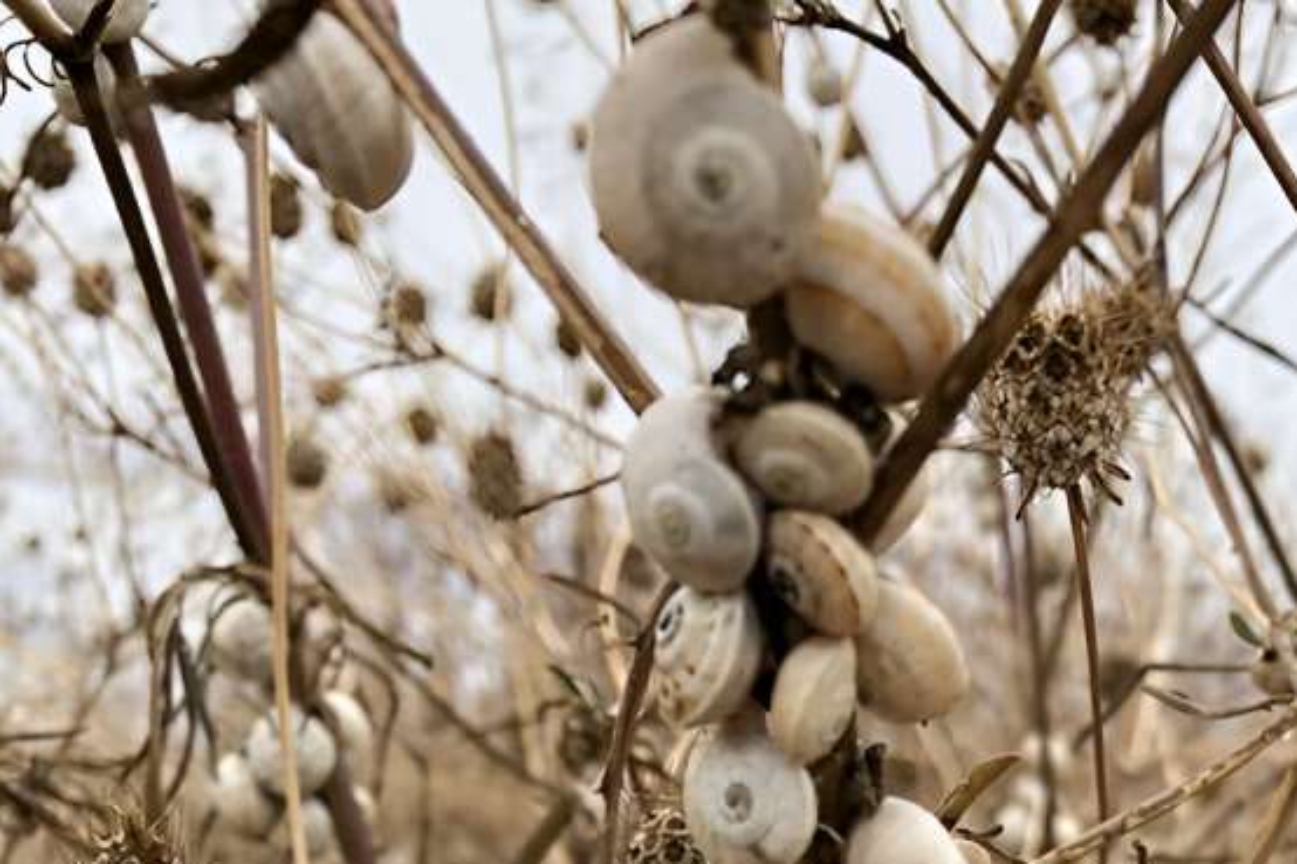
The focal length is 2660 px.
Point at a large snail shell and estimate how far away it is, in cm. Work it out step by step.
Position in the image: (701, 172)
Edges: (654, 36), (747, 305)
Size in the image = sqrt((747 - 654)**2 + (305 - 36)**2) = 285 px
Actual size ~ 1.8 cm
Depth = focal length * actual size / size in the image = 2660 * 1.8 / 285 = 16.8 cm
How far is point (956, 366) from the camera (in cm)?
18.2
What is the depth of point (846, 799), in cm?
19.5
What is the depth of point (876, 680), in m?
0.190
